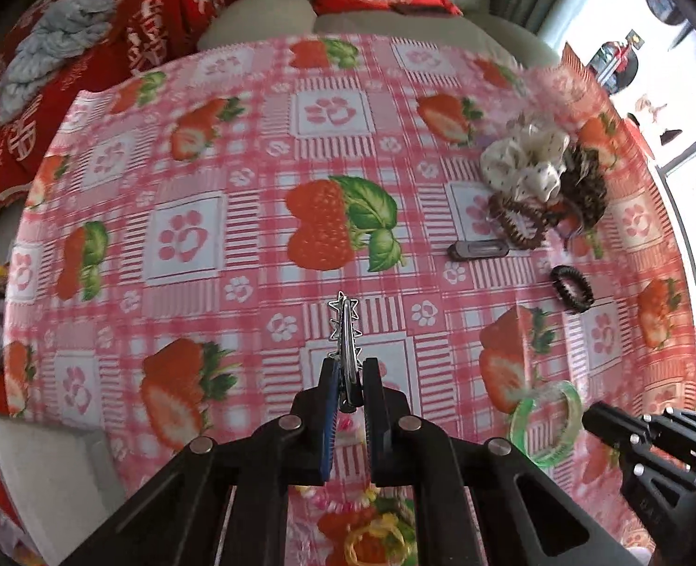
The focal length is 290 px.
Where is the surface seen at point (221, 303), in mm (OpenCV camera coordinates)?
(-93, 15, 197)

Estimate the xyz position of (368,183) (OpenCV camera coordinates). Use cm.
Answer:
(1.7, -8.4, 23.2)

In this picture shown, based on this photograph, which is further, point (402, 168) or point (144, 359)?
point (402, 168)

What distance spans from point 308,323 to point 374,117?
0.684ft

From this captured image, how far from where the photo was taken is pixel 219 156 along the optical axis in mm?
230

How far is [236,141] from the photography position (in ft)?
0.773

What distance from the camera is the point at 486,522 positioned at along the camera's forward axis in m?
0.045

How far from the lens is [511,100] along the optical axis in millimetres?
291

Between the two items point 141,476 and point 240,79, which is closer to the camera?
point 141,476

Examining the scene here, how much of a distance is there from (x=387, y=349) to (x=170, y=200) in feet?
0.736

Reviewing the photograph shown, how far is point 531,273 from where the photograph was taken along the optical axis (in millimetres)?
223

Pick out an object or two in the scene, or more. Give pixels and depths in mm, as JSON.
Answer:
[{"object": "silver hair clip", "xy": [344, 334], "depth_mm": 135}, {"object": "tablecloth", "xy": [254, 263], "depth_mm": 206}]

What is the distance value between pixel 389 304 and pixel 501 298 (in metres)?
0.098

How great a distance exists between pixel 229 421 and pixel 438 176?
0.863ft

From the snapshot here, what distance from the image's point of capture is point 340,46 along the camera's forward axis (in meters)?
0.290

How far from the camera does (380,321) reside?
0.665ft

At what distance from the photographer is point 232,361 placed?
0.187 meters
